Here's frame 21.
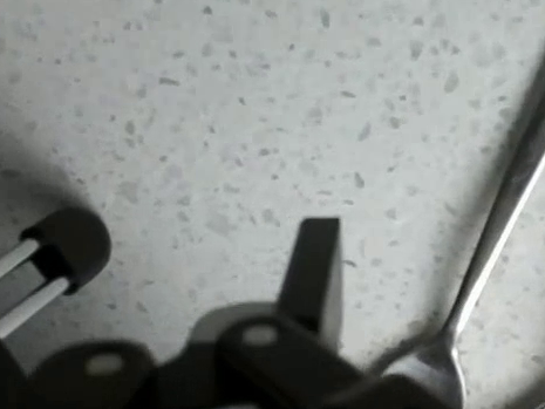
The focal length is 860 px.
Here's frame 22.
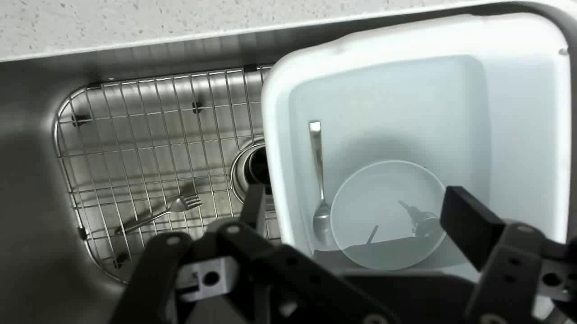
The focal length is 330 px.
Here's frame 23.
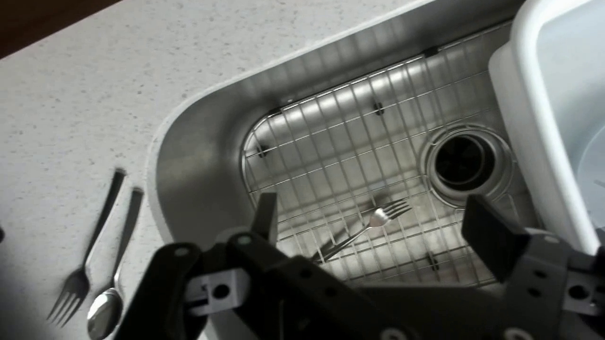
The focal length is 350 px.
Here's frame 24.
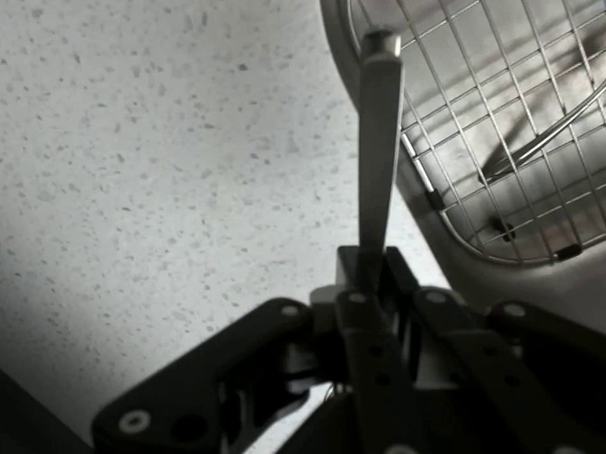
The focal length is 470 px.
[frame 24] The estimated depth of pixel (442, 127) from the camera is 42 cm.
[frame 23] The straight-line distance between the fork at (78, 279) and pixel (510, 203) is 57 cm.
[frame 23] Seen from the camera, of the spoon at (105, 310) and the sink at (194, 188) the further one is the sink.
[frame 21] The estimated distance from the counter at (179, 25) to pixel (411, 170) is 7 cm.
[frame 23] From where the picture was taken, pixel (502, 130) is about 50 cm away.
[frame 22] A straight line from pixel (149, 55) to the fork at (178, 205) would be 25 cm long.
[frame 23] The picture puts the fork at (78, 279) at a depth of 36 cm.
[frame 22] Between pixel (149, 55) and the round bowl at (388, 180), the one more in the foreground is pixel (149, 55).
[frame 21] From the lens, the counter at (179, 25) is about 22 cm away.
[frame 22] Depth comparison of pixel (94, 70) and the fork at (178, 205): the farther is the fork at (178, 205).
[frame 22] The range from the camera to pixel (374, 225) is 51 cm.
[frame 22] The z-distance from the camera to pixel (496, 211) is 43 cm.
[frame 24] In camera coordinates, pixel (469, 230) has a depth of 46 cm.
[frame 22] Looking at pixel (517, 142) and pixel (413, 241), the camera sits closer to pixel (517, 142).
